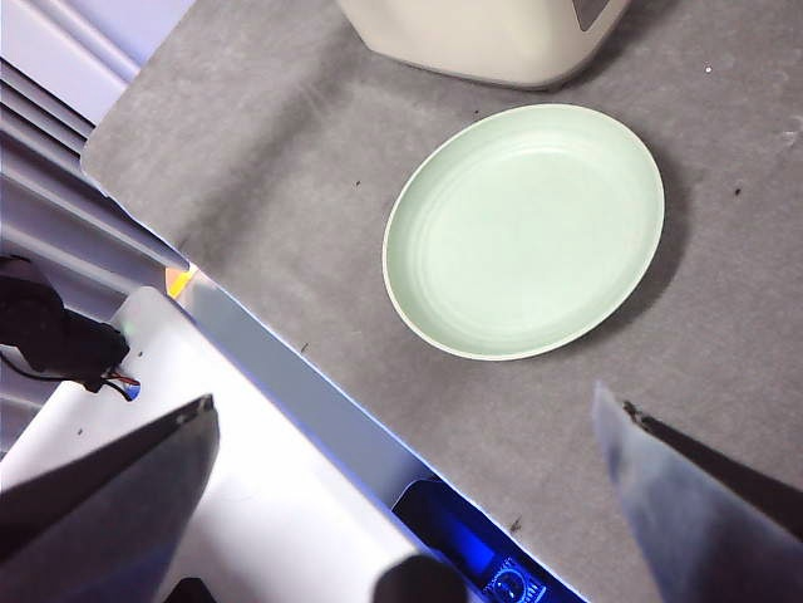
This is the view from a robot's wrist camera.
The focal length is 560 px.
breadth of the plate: 19 cm
